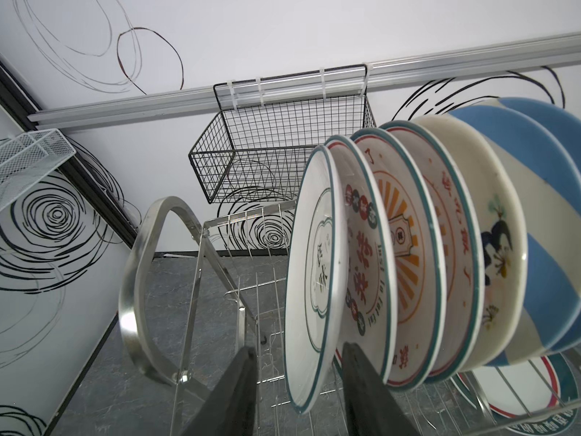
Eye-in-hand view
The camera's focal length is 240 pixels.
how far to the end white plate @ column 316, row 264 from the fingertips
about 129 millimeters
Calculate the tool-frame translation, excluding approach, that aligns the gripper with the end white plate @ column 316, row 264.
right 19 millimeters; down 49 millimeters
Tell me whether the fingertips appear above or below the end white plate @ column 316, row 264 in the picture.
below
